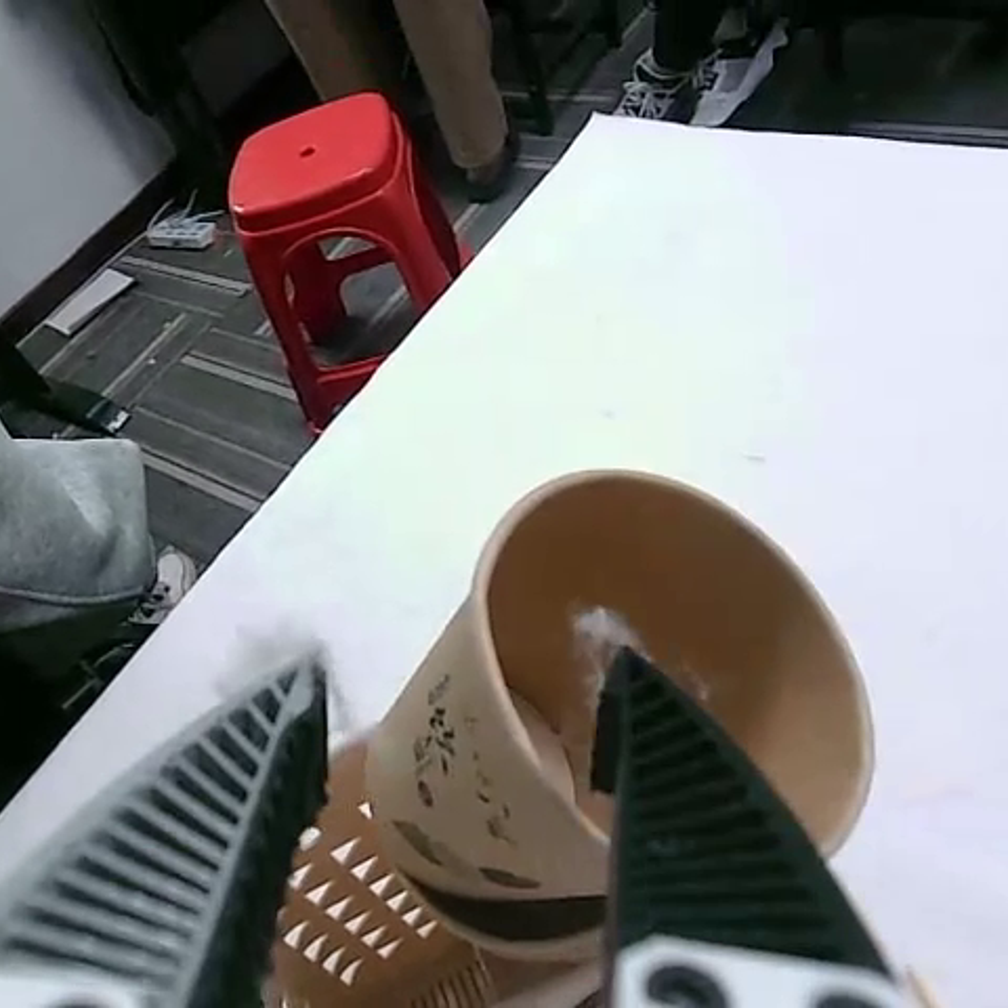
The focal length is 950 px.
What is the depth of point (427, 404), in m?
0.550
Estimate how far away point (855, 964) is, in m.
0.079
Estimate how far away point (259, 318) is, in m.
1.883
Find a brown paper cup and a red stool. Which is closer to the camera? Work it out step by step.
Brown paper cup: pixel (591, 523), depth: about 18.8 cm
Red stool: pixel (328, 173), depth: about 130.1 cm
Comparison: 18.8 < 130.1
Closer: brown paper cup
